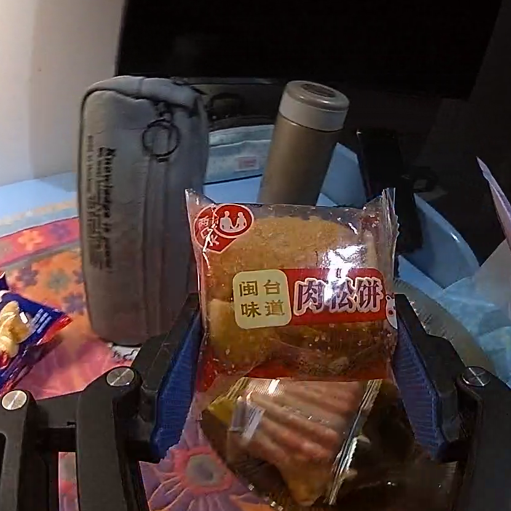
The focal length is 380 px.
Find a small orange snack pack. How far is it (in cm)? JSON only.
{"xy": [296, 298], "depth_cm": 9.6}
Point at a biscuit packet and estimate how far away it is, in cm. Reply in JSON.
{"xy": [3, 329], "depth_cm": 21.6}
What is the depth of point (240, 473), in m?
0.161
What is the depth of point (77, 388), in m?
0.236
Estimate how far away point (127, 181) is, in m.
0.221
